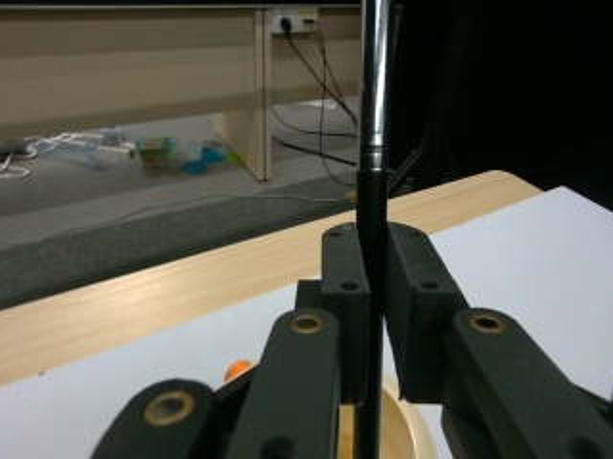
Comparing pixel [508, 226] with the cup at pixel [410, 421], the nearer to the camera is the cup at pixel [410, 421].
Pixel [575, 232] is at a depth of 44.5 centimetres.
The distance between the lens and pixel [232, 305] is 37.4 centimetres.
